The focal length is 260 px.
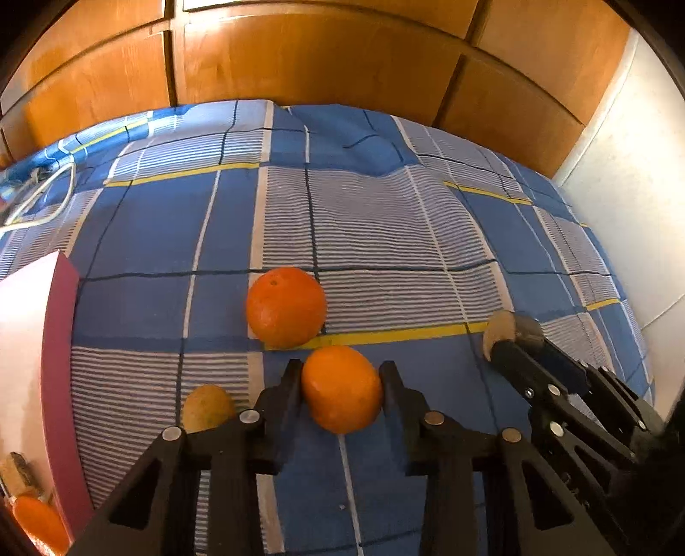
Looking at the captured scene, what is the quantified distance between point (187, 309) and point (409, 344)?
0.423ft

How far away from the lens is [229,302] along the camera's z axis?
5.52 inches

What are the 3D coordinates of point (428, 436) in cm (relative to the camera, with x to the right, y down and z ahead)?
(2.8, 4.3, 7.1)

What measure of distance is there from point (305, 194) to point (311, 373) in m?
0.143

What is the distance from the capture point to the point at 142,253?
14.2 cm

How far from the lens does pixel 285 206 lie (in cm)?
18.3

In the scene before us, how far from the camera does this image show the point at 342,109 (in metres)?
0.261

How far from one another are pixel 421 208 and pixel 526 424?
0.184m

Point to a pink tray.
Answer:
(60,342)

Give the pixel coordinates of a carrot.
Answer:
(39, 522)

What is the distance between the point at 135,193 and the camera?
16.7cm

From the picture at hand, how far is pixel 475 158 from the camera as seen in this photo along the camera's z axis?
285 millimetres

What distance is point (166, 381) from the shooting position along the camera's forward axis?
0.109 metres

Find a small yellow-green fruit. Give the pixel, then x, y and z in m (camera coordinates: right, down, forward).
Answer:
(208, 407), at (-0.055, 0.045, 0.092)

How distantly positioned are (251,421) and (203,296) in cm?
9.0

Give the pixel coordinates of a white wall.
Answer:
(634, 171)

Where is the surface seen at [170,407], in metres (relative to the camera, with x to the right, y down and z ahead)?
(-0.084, 0.055, 0.103)

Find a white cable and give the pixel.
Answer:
(39, 201)

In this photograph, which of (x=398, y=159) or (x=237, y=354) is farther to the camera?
(x=398, y=159)

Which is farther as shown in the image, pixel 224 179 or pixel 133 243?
pixel 224 179

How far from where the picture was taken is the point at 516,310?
6.86 inches

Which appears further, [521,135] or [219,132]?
[521,135]
